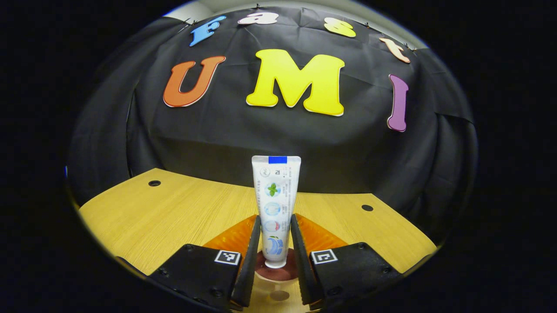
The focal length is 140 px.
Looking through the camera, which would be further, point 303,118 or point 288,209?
point 303,118

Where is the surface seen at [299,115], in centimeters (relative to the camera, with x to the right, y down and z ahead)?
(7.7, -17.8, 46.8)

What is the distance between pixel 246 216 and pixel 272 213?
28.4 centimetres

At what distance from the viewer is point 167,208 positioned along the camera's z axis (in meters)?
0.28

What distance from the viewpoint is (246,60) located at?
403 millimetres

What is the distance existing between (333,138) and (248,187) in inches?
15.52

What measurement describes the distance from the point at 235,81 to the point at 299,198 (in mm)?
553

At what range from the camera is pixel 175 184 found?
1.363ft

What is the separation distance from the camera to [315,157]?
1.668ft

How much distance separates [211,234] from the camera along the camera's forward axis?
252mm

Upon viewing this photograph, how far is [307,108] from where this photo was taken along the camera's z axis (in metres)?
0.46

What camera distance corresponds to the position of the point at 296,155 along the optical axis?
503 millimetres

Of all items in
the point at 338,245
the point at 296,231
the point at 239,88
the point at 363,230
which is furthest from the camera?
the point at 239,88

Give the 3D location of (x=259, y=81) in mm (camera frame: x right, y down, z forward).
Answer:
(-66, -319, 426)

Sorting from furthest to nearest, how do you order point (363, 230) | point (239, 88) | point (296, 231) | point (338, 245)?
1. point (239, 88)
2. point (363, 230)
3. point (296, 231)
4. point (338, 245)

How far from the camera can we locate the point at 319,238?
85 millimetres

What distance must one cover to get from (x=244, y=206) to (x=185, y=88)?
565 millimetres

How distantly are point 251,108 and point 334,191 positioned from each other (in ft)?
1.68

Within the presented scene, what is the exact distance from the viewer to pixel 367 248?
2.18 inches

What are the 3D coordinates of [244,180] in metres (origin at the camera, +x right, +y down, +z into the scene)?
(-0.129, 0.092, 0.524)

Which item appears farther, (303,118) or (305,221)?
(303,118)

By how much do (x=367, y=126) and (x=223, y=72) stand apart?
62.5cm
